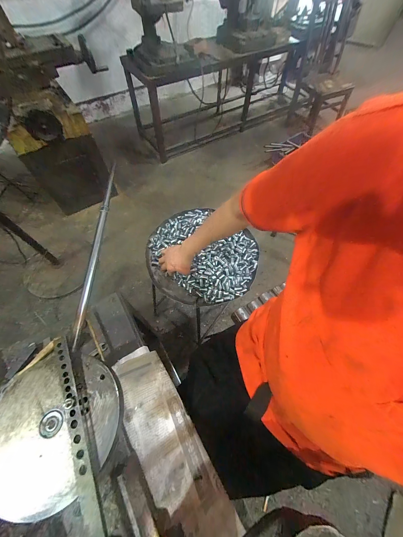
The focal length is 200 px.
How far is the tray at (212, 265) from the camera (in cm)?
68.5
